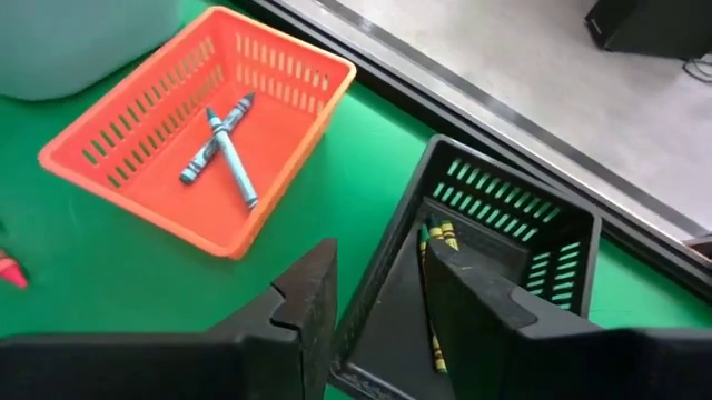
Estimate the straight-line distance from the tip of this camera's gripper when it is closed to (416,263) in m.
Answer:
0.135

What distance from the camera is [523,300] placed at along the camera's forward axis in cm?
6.9

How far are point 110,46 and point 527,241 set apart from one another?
0.325 m

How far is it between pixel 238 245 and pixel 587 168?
1644mm

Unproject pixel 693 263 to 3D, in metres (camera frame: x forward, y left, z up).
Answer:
(0.259, -0.246, -0.049)

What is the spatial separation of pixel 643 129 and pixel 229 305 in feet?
6.617

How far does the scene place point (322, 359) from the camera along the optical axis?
0.247 ft

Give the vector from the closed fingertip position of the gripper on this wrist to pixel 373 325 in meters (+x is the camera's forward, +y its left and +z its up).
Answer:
(0.106, -0.001, -0.058)

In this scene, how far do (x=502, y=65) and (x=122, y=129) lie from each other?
1799mm

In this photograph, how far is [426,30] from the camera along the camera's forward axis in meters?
1.740

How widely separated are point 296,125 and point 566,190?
0.692 feet

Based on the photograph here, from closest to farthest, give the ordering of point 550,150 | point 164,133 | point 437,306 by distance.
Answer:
1. point 437,306
2. point 164,133
3. point 550,150

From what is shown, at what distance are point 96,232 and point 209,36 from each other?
15.0 cm

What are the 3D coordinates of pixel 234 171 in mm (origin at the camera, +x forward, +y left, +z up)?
(239, 79, 17)

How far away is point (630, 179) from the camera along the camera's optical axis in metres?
1.467

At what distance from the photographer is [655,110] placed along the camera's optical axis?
170.3cm

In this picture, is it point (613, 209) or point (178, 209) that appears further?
point (613, 209)

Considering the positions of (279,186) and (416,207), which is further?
(416,207)

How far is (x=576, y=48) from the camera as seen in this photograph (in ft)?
6.065

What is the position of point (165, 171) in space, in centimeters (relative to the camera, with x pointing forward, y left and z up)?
(24.3, 12.7, 1.7)

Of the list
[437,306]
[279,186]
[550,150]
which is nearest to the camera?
[437,306]

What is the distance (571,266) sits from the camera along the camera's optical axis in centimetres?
21.0

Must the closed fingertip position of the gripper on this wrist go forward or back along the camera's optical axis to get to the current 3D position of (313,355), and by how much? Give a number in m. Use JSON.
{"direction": "back", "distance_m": 0.044}

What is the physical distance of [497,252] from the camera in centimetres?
25.0

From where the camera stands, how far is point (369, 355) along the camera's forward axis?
20.7 centimetres

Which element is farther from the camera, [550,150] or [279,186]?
[550,150]

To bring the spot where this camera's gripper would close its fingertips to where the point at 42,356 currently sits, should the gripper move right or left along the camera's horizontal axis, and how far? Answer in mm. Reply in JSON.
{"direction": "left", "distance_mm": 39}
